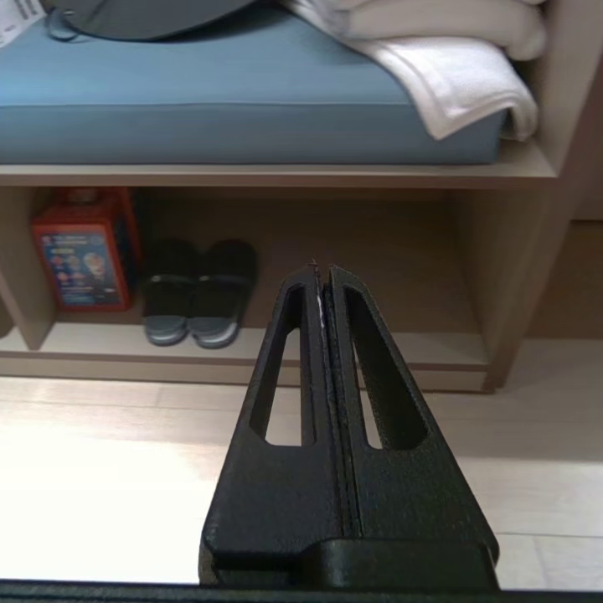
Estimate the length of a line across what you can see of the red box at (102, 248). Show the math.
Actual span ~ 17.9 cm
Edges: (39, 250), (139, 248)
Span in the image = sqrt((139 - 39)**2 + (250 - 248)**2) = 100 px
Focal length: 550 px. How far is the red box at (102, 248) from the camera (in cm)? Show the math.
Distance = focal length * actual span / span in the image = 550 * 17.9 / 100 = 98.5 cm
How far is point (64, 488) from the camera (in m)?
0.850
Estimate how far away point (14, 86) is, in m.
0.703
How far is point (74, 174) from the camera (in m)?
0.724
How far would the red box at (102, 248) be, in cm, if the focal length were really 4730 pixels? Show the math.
Distance = focal length * actual span / span in the image = 4730 * 17.9 / 100 = 846.7 cm
